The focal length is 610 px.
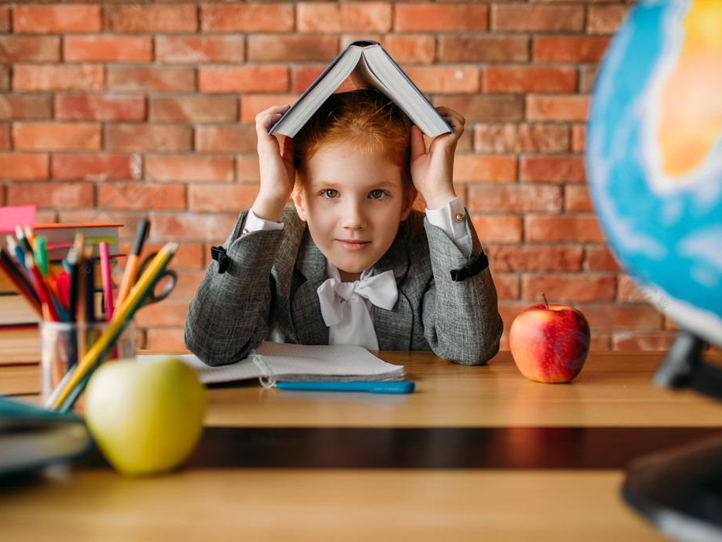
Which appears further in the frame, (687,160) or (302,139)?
(302,139)

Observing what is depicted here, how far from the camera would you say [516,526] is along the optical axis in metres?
0.37

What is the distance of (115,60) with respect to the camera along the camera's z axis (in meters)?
1.77

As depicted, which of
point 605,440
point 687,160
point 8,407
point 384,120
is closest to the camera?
point 687,160

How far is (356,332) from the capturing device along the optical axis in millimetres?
1200

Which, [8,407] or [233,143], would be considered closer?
[8,407]

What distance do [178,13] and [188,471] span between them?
5.33 ft

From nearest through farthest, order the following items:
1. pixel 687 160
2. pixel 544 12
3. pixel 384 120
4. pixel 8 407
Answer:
pixel 687 160, pixel 8 407, pixel 384 120, pixel 544 12

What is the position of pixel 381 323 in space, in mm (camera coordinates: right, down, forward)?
(39, 103, 1201)

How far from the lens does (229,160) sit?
180cm

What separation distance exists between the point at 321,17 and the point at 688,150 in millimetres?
1607

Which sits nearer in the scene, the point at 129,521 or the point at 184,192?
the point at 129,521

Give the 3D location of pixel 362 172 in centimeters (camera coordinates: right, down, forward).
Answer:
(0, -17, 107)

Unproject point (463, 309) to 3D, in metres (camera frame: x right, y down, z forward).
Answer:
(0.17, 0.06, 1.02)

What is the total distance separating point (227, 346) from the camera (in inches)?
36.3

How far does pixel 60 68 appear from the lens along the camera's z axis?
177cm

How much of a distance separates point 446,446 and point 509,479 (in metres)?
0.08

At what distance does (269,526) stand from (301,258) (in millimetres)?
863

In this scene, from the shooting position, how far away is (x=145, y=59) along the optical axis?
177 cm

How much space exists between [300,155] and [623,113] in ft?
2.78

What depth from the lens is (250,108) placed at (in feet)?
5.85

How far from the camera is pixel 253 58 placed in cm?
177

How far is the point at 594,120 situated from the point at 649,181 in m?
0.07
